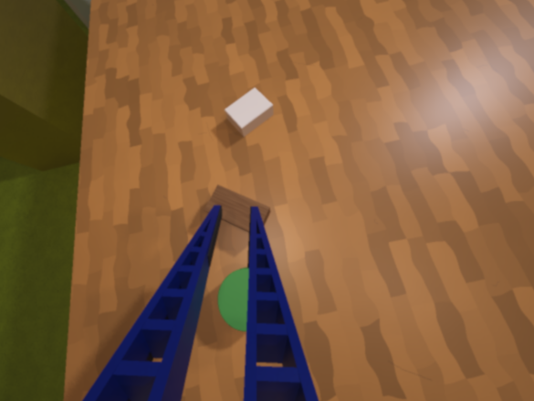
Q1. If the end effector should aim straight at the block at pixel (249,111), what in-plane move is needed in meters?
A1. right 0.005, up 0.039

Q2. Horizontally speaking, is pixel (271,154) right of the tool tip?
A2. Yes.

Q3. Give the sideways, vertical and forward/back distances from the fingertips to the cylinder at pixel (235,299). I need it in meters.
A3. left 0.002, down 0.068, back 0.013

